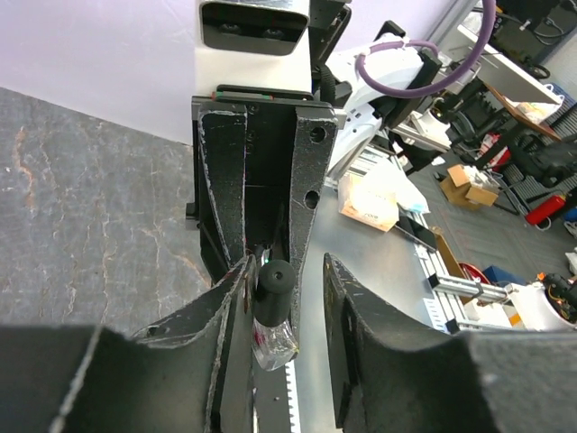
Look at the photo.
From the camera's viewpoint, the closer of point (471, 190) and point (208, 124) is point (208, 124).
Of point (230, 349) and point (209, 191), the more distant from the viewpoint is point (209, 191).
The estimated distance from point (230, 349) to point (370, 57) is 39.1 centimetres.
